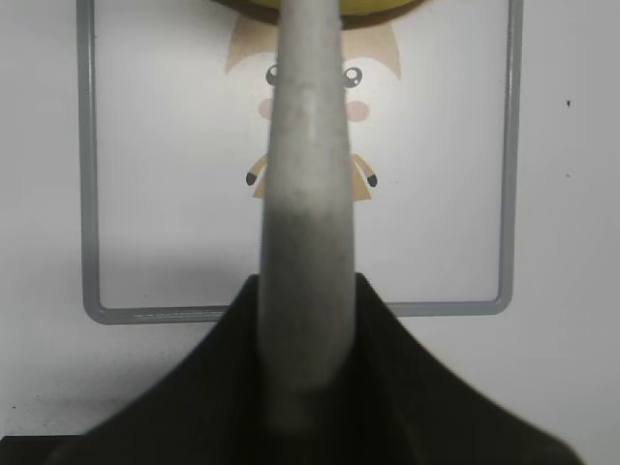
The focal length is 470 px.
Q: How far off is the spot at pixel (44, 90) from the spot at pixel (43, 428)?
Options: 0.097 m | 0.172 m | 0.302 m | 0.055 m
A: 0.172 m
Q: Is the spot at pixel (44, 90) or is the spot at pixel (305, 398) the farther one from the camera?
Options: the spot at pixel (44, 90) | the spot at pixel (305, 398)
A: the spot at pixel (44, 90)
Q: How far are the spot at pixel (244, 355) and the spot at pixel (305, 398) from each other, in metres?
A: 0.014 m
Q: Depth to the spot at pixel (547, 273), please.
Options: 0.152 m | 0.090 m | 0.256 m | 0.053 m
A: 0.256 m
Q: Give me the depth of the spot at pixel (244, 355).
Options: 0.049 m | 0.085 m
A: 0.085 m
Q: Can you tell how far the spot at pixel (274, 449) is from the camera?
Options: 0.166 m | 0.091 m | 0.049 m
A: 0.091 m
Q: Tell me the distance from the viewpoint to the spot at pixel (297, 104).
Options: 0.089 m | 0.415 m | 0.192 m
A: 0.089 m
